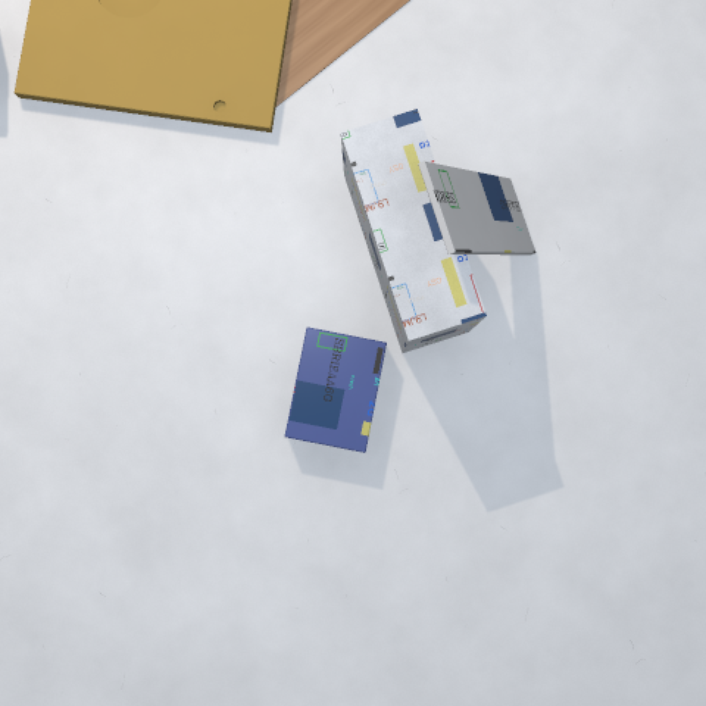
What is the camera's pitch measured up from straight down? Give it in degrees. 5°
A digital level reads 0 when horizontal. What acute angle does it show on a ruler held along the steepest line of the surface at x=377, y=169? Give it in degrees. 0°
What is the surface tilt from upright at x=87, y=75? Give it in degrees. 90°
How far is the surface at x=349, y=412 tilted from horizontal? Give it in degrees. 0°
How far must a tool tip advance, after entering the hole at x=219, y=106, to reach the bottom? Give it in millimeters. 3 mm
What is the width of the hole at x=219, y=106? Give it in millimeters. 8 mm
